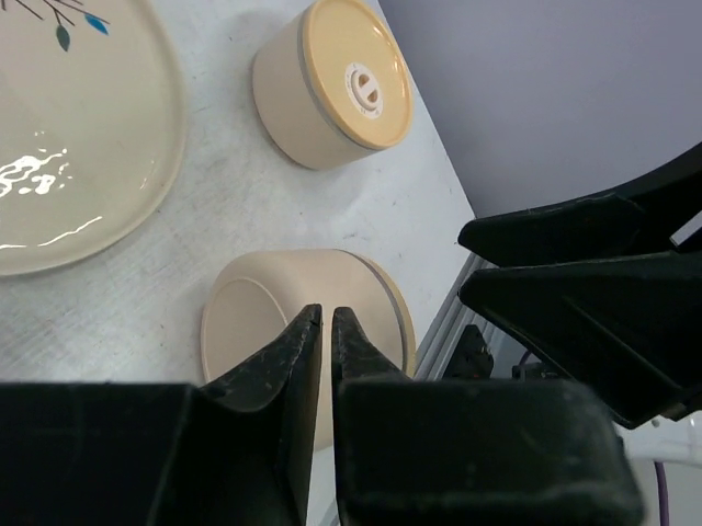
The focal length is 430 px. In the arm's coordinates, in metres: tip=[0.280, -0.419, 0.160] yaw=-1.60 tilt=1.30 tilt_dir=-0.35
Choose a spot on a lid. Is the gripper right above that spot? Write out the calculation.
Lid: at (357, 68)
Where the gripper would land: (144, 341)
Offset right in the image ≈ 0.096 m
Offset up in the image ≈ 0.202 m
Image right, in the arm's axes = (cos(yaw), sin(yaw)) = (cos(-1.60), sin(-1.60)) = (-0.029, -1.000)
Image up, in the arm's axes = (-sin(yaw), cos(yaw)) = (1.000, -0.029)
Move = offset right * image right + offset up * image up = 0.096 * (-0.029, -1.000) + 0.202 * (1.000, -0.029) = (0.199, -0.102) m
New position = tip + move = (0.280, -0.419) + (0.199, -0.102) = (0.479, -0.521) m
Length of the move = sqrt(0.199^2 + (-0.102)^2) = 0.224 m
Lined up (within 0.02 m)? 0.224 >= 0.02, so no
